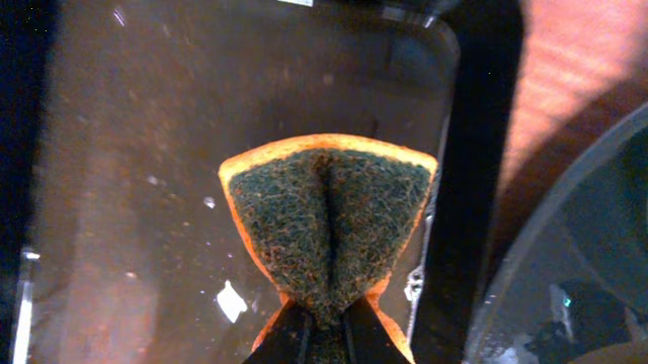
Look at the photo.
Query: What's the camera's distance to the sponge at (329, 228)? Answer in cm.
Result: 8 centimeters
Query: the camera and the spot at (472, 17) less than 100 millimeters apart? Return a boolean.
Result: false
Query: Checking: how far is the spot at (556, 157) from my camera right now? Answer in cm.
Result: 16 centimeters
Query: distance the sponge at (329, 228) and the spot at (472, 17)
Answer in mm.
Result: 112 millimeters
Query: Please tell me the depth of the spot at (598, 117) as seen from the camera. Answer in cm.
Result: 16 centimeters
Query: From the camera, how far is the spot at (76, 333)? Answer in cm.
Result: 14 centimeters
